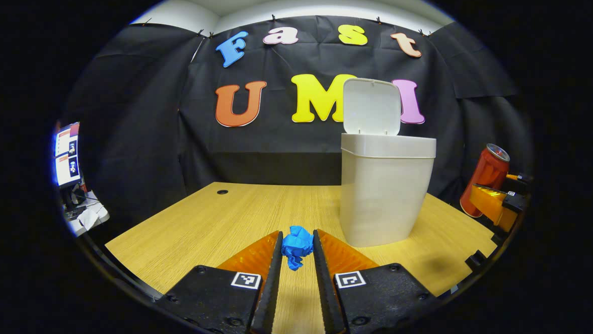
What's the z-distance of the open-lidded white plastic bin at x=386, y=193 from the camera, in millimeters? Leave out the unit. 272
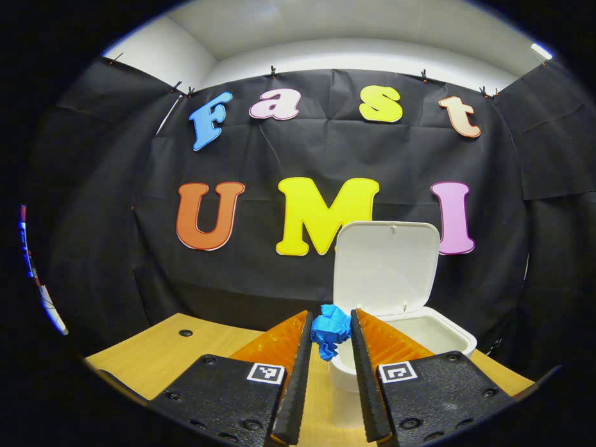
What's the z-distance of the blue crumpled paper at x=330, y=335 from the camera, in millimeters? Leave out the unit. 110
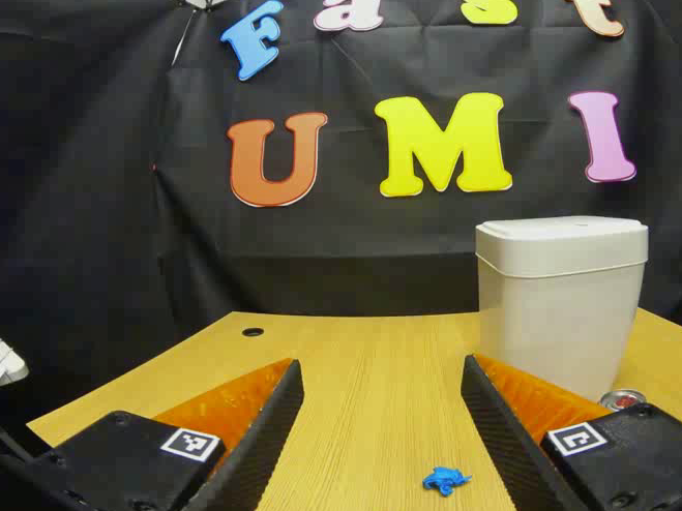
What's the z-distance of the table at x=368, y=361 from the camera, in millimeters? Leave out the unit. 567
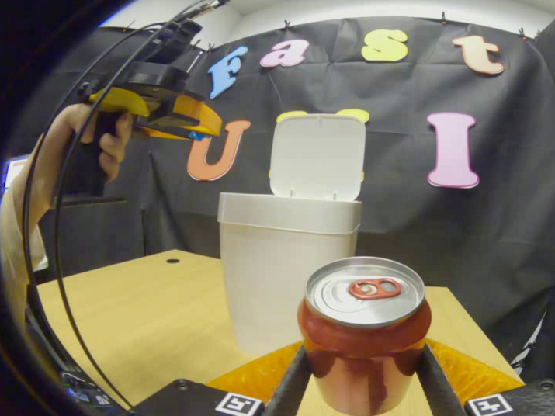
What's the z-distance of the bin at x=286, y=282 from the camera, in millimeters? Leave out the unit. 328
